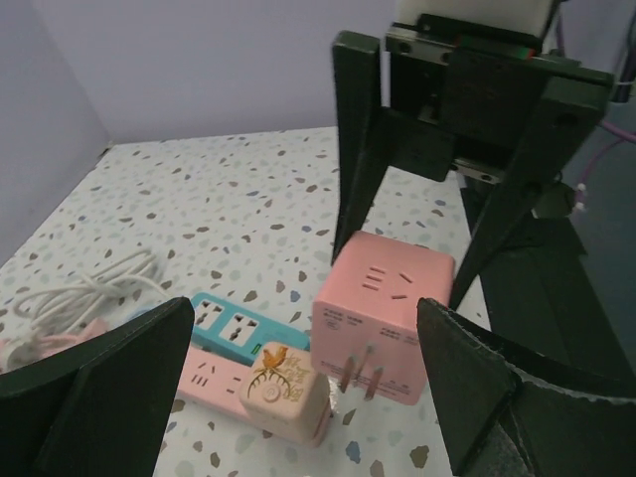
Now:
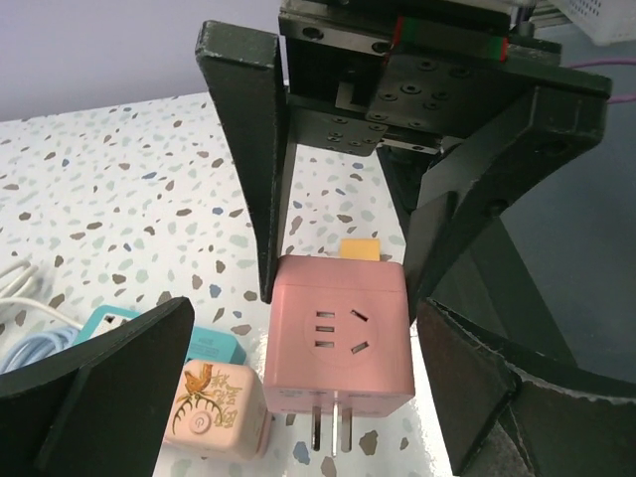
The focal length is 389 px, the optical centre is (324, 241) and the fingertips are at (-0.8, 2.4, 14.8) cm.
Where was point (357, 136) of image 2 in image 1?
[433, 152]
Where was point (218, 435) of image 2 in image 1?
[284, 406]
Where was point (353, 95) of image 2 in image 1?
[432, 113]
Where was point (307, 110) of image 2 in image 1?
[396, 120]
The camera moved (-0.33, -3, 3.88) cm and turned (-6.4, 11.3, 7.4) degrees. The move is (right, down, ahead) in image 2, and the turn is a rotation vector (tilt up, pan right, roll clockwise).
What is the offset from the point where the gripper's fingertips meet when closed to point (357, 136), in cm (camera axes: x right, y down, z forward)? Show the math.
Same point in image 1: (433, 152)
Lens distortion: small
Corrected for the turn = (433, 152) rotated by (6.4, -11.3, -7.4) degrees = (341, 100)
Shift in y = 100 - 136 = -36 px
Pixels from centre = 100 - 241 = -141 px
Depth = (focal length * move down - pixels from centre * move ahead) / shift = (389 * (-3) - (-141) * 3.88) / (-36) = (-1167 - (-547.08)) / (-36) = -619.92 / (-36) = 17.2 cm
Right of the camera = (x - centre x) * depth / focal length = (357 - 324) * 17.2 / 389 = 1.5 cm
Down from the camera = (y - centre y) * depth / focal length = (136 - 241) * 17.2 / 389 = -4.6 cm
From the fingertips = (right, down, depth) - fingertips = (1.5, -4.6, 17.2) - (-0.8, 2.4, 14.8) = (2.3, -7.0, 2.4) cm
Would the fingertips close on that exact spot? no
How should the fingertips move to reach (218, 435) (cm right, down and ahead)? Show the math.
Same point in image 1: (284, 406)
Lens distortion: small
Corrected for the turn = (284, 406) rotated by (6.4, -11.3, -7.4) degrees = (226, 370)
Shift in y = 370 - 435 = -65 px
Pixels from centre = 370 - 241 = 129 px
Depth = (focal length * move down - pixels from centre * move ahead) / shift = (389 * (-3) - 129 * 3.88) / (-65) = (-1167 - 500.52) / (-65) = -1667.52 / (-65) = 25.7 cm
Right of the camera: about -7.1 cm
Down from the camera: about 13.0 cm
From the fingertips = (right, down, depth) - fingertips = (-7.1, 13.0, 25.7) - (-0.8, 2.4, 14.8) = (-6.3, 10.6, 10.9) cm
Would the fingertips close on that exact spot? no
